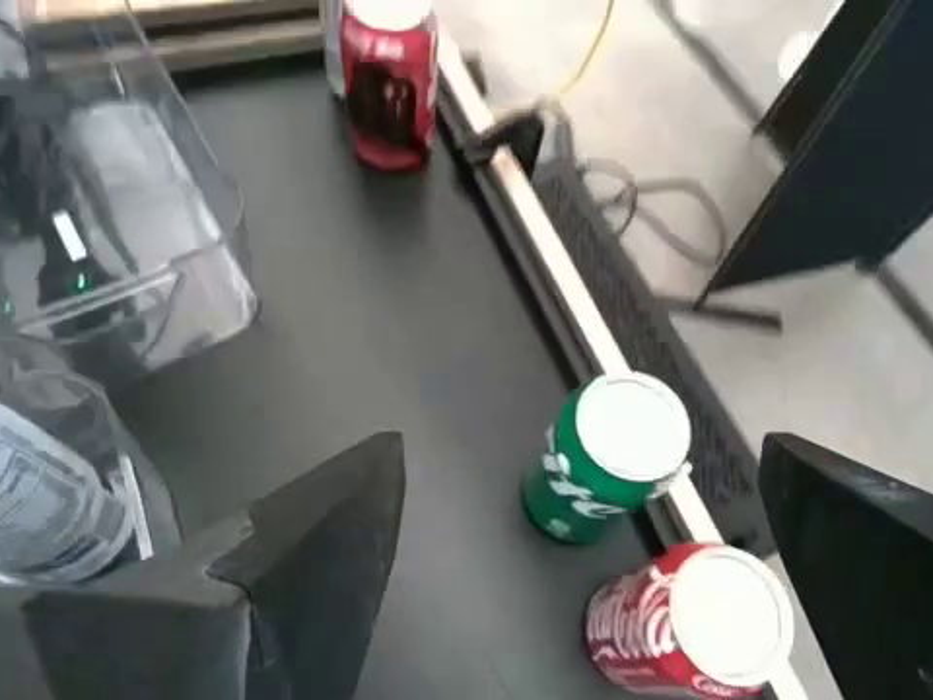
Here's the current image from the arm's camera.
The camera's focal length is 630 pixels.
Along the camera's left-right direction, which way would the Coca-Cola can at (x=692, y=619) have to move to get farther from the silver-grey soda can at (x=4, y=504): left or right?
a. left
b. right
b. right
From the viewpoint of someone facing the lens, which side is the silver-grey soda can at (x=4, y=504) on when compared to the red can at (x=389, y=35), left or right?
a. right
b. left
a. right
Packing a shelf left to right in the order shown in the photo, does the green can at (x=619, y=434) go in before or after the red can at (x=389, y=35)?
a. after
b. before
a. after
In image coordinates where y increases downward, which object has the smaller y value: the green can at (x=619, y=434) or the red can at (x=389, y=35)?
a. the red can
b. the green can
a. the red can
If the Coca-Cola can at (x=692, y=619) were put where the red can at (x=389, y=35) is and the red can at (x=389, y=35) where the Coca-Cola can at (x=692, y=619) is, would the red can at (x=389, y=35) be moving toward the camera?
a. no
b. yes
b. yes
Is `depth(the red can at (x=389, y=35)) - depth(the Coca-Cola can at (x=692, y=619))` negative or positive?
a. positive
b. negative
a. positive
